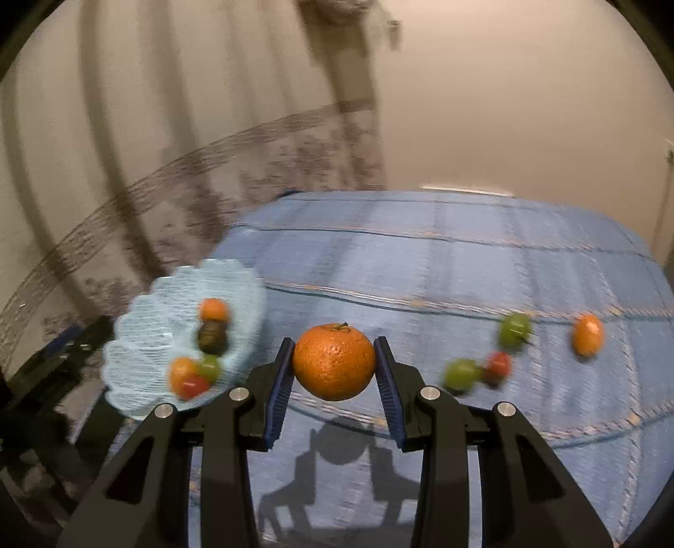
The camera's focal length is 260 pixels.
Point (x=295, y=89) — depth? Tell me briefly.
Maybe 0.548 m.
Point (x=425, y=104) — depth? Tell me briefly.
Maybe 0.802 m.
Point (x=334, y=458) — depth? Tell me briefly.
Maybe 0.162 m.
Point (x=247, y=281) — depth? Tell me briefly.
Maybe 0.272 m.
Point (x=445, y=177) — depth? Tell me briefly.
Maybe 0.961 m.
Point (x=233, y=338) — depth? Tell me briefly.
Maybe 0.268 m.
